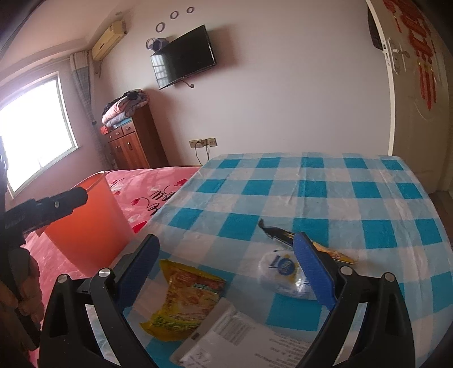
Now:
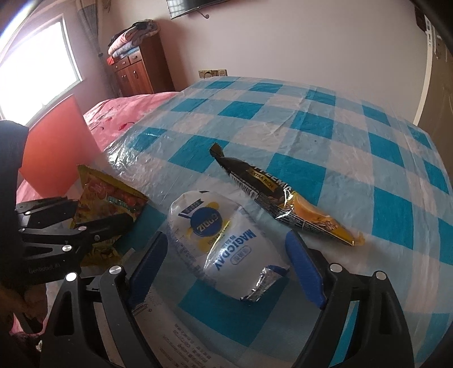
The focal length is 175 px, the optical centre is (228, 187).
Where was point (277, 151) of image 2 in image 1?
[295, 216]
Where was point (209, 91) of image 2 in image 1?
[223, 171]
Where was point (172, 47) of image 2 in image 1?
[161, 117]
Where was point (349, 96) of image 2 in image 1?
[332, 153]
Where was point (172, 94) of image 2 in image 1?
[176, 170]
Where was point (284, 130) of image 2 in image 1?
[295, 199]
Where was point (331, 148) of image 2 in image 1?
[328, 204]
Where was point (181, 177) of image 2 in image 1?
[235, 246]
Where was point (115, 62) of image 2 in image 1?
[109, 132]
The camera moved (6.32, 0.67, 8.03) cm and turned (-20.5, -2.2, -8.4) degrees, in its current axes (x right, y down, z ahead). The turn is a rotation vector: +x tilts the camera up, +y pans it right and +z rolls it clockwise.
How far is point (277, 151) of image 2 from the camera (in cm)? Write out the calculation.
Same point in image 1: (295, 216)
Lens distortion: too large to triangulate
Depth ~ 18.0 cm
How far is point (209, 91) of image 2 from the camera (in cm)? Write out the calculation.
Same point in image 1: (223, 171)
Lens distortion: too large to triangulate
Depth ~ 33.4 cm
